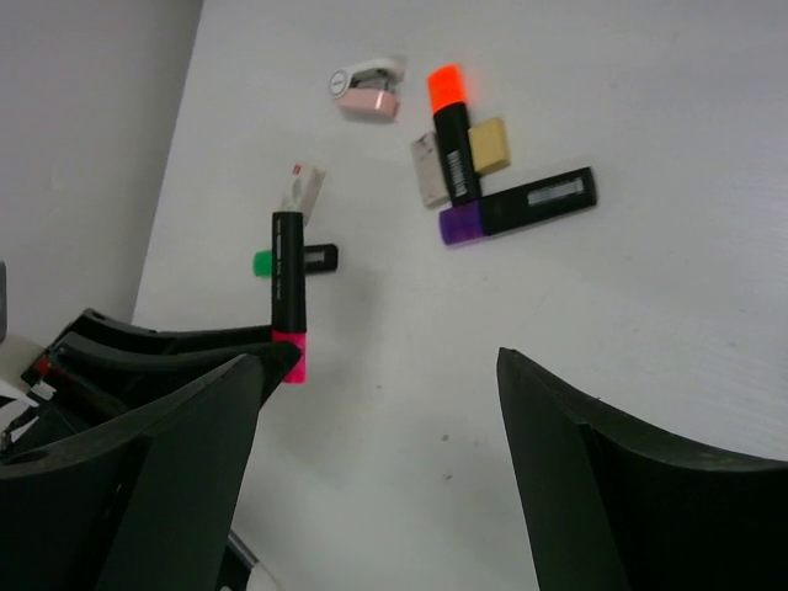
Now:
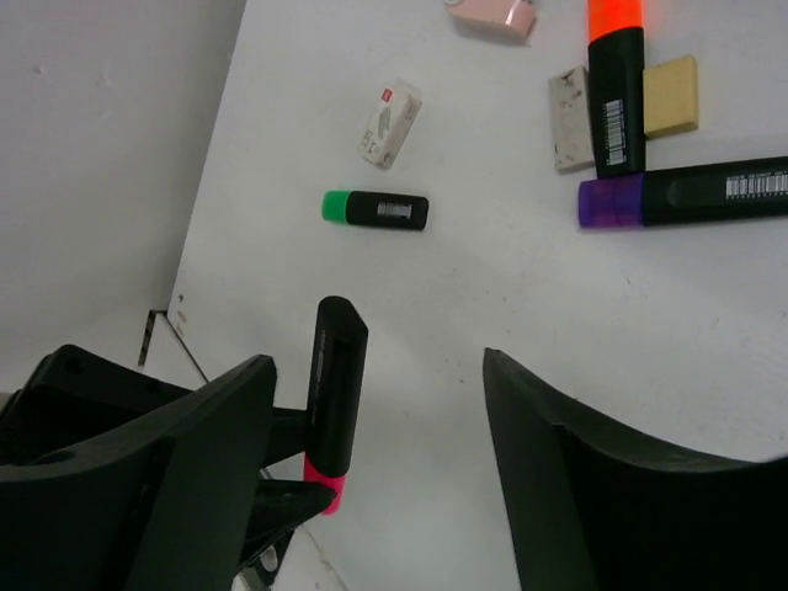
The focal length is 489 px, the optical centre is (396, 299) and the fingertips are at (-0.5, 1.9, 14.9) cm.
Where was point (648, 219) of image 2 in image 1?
[487, 231]
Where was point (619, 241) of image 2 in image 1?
[472, 251]
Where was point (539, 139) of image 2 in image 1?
[411, 187]
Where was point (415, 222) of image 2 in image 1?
[329, 264]
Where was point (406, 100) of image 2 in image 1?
[312, 171]
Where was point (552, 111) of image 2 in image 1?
[415, 165]
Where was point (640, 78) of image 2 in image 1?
[467, 134]
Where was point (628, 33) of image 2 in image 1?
[456, 106]
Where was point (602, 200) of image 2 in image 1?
[455, 221]
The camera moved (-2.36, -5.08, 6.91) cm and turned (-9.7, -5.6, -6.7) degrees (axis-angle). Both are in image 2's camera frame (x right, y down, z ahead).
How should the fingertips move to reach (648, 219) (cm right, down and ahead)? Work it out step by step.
In image 1: (487, 231)
Lens distortion: small
With the camera's turn undone = (487, 231) rotated by (9.7, 5.6, 6.7) degrees = (555, 156)
Disparity in x = 555 - 648 = -93 px
Pixels from centre = 555 - 396 = 159 px
Depth = (focal length * move right - pixels from centre * move ahead) / disparity = (489 * (-2.36) - 159 * 6.91) / (-93) = (-1154.04 - 1098.69) / (-93) = -2252.73 / (-93) = 24.2 cm
Right of the camera = (x - centre x) * depth / focal length = (648 - 396) * 24.2 / 489 = 12.5 cm
Down from the camera = (y - centre y) * depth / focal length = (219 - 299) * 24.2 / 489 = -4.0 cm
Offset = (right, down, depth) - fingertips = (12.5, -4.0, 24.2) - (-0.5, 1.9, 14.9) = (13.0, -5.9, 9.3) cm
Between the fingers? no
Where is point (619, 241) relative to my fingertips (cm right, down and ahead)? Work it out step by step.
In image 1: (472, 251)
Lens distortion: small
With the camera's turn undone = (472, 251) rotated by (9.7, 5.6, 6.7) degrees = (535, 176)
Disparity in x = 535 - 619 = -84 px
Pixels from centre = 535 - 396 = 139 px
Depth = (focal length * move right - pixels from centre * move ahead) / disparity = (489 * (-2.36) - 139 * 6.91) / (-84) = (-1154.04 - 960.49) / (-84) = -2114.53 / (-84) = 25.2 cm
Right of the camera: about 11.6 cm
Down from the camera: about -3.0 cm
Offset = (right, down, depth) - fingertips = (11.6, -3.0, 25.2) - (-0.5, 1.9, 14.9) = (12.1, -4.9, 10.3) cm
Between the fingers? no
